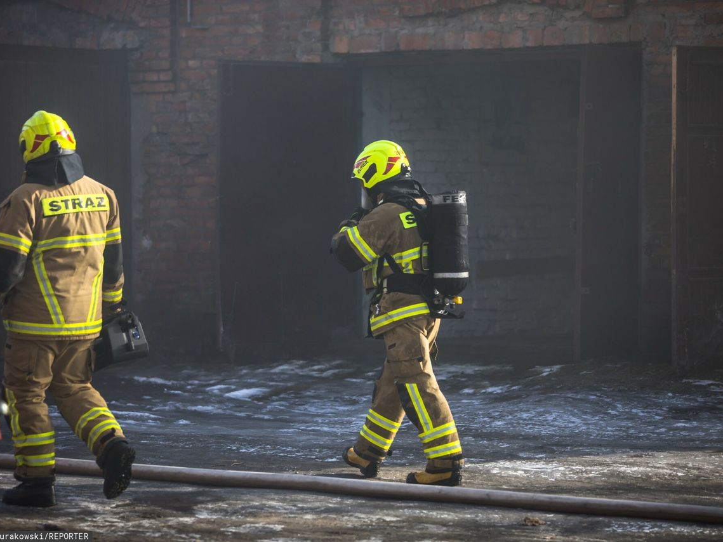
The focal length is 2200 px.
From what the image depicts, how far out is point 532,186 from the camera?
22999 mm

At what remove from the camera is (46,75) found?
19.7 metres

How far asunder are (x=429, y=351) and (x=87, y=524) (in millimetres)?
2973

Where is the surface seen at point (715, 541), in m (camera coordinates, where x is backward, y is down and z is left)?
(-8.51, 1.05, -1.37)

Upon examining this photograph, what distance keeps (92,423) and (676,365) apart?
26.2 feet

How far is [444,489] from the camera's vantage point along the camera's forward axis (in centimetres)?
965

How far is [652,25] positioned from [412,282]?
780cm

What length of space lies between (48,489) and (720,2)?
9.92 meters

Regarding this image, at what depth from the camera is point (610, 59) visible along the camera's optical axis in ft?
59.2

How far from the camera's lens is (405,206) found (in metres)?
11.1

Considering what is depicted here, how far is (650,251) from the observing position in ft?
60.9

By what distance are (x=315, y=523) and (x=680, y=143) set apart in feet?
27.4

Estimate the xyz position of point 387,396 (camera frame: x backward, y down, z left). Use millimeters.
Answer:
(-11273, 645, -133)

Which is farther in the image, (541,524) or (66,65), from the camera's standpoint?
(66,65)

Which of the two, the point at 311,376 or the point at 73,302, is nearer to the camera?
the point at 73,302

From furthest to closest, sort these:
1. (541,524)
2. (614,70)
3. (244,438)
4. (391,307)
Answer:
1. (614,70)
2. (244,438)
3. (391,307)
4. (541,524)

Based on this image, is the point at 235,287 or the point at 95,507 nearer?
the point at 95,507

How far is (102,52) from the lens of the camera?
67.2 ft

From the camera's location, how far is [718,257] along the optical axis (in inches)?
670

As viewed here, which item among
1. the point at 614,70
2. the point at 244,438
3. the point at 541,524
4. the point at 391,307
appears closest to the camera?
the point at 541,524

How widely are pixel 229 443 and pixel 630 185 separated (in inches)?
244

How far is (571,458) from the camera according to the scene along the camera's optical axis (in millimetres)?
12124

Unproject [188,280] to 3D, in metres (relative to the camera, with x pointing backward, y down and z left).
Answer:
(-20.86, 0.09, 1.64)
